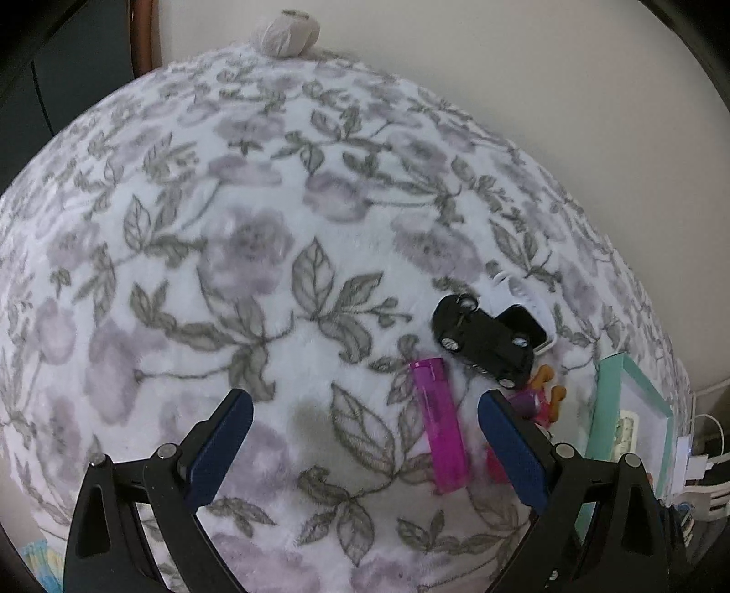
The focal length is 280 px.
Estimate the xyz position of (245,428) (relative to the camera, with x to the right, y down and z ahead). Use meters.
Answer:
(-0.050, 0.048, 0.103)

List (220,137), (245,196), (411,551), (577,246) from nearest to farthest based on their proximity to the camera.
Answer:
(411,551) → (245,196) → (220,137) → (577,246)

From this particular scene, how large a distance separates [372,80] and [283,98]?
0.154 metres

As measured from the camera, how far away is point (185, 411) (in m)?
0.122

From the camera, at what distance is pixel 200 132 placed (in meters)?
0.197

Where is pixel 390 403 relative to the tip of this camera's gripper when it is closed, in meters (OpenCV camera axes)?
(0.015, 0.016, 0.021)

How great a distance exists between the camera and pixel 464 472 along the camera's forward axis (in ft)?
0.445

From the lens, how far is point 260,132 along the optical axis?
0.686 feet

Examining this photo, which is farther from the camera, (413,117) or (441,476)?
(413,117)

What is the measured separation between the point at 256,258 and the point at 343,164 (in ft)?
0.374

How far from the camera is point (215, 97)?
224mm

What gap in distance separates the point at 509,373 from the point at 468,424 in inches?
1.60

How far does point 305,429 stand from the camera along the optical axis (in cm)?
13.6

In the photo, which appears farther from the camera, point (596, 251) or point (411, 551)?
point (596, 251)

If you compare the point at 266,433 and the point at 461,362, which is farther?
the point at 461,362

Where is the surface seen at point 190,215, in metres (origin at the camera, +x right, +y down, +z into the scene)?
(-0.123, -0.070, 0.163)

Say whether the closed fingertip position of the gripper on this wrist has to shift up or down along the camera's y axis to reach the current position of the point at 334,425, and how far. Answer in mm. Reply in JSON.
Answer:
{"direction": "down", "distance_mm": 25}

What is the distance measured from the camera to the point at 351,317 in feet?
0.539

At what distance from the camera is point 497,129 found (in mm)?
331

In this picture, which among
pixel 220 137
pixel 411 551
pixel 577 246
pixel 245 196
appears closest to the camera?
pixel 411 551

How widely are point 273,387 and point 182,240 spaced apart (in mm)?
116

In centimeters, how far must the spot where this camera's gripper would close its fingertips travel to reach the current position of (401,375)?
3.6

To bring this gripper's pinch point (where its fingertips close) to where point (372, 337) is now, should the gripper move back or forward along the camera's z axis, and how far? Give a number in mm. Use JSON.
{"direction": "forward", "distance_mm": 33}

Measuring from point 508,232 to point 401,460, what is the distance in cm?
21.3

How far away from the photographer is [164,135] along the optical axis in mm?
188

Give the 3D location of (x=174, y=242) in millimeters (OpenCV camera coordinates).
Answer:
(-127, -48, 153)

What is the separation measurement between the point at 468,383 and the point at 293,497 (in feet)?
0.407
